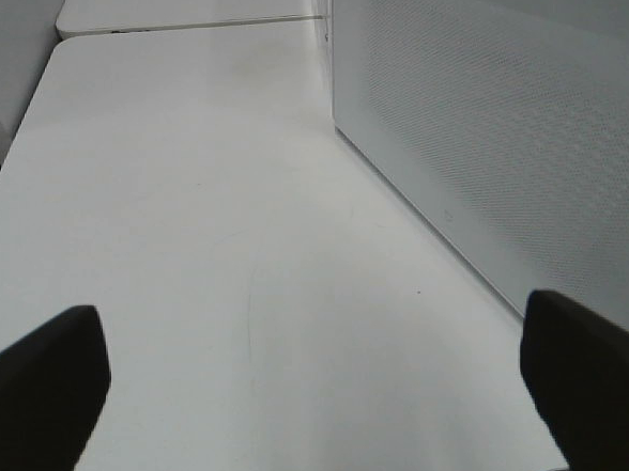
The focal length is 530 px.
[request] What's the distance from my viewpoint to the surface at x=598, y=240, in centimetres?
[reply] I'd say 29.1 cm.
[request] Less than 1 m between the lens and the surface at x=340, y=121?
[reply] yes
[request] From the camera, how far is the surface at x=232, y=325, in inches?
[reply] The surface at x=232, y=325 sits about 15.9 in away.
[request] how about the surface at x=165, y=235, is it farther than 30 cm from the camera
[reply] yes
